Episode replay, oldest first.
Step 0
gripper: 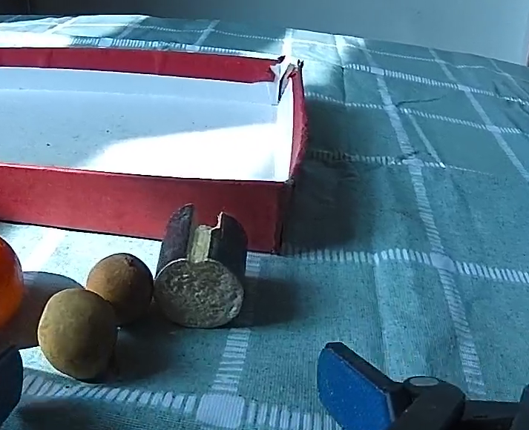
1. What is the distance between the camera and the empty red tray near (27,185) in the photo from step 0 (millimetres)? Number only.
233
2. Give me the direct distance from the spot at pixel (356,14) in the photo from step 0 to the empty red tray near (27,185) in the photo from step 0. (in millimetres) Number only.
1016
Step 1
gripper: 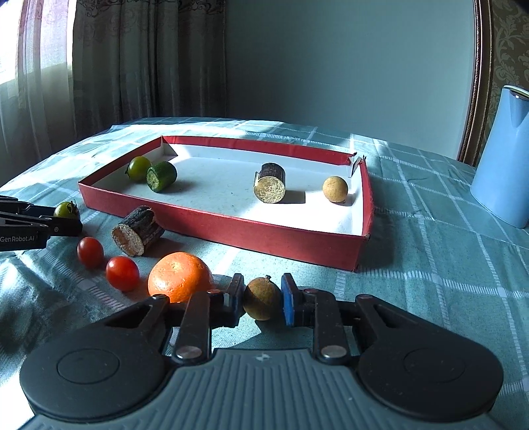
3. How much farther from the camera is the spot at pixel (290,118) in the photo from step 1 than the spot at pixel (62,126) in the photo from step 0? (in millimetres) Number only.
818
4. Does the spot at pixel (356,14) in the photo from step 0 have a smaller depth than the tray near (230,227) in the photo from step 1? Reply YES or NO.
NO
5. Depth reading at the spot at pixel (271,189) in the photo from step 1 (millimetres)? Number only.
263
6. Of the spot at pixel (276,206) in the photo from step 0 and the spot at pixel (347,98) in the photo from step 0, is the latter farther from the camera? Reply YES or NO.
YES
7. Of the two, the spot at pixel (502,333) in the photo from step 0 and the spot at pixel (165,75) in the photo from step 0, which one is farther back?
spot at pixel (165,75) in the photo from step 0
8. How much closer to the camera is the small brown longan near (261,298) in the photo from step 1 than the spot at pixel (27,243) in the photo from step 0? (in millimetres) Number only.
114
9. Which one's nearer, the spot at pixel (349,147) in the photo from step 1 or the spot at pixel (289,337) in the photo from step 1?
spot at pixel (289,337) in the photo from step 1
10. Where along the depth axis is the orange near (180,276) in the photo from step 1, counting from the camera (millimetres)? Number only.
143
